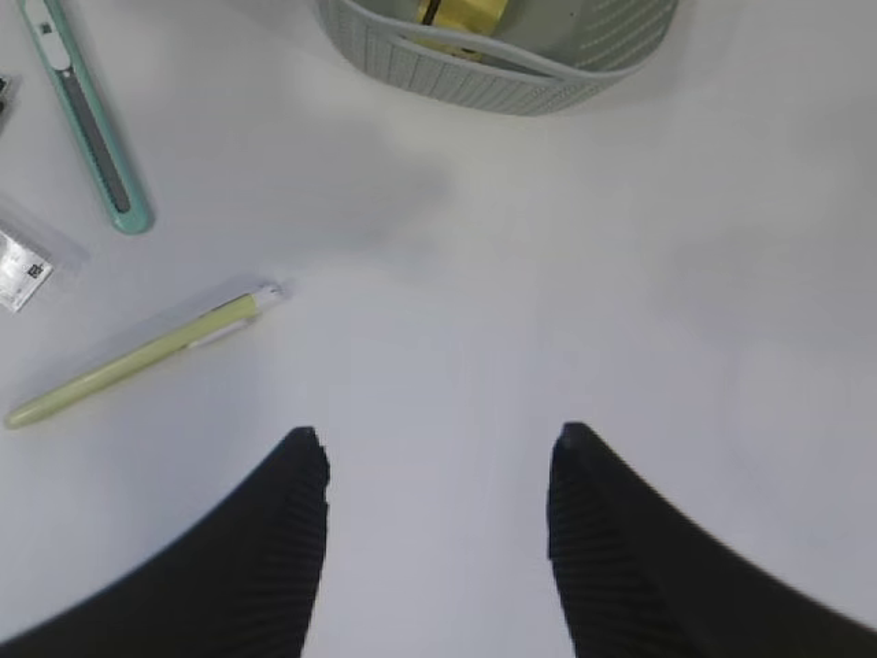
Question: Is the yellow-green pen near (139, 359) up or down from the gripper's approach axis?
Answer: Down.

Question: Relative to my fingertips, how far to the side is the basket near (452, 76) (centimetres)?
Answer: 1.1cm to the right.

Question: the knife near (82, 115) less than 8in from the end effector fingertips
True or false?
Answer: False.

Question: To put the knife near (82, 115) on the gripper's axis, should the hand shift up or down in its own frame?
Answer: Up.

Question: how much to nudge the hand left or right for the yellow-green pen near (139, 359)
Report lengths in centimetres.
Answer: 12.8cm to the left.

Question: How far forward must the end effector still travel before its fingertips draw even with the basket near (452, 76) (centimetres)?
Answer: 19.7cm.

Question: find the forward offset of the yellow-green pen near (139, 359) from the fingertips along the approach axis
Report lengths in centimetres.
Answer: 16.7cm.

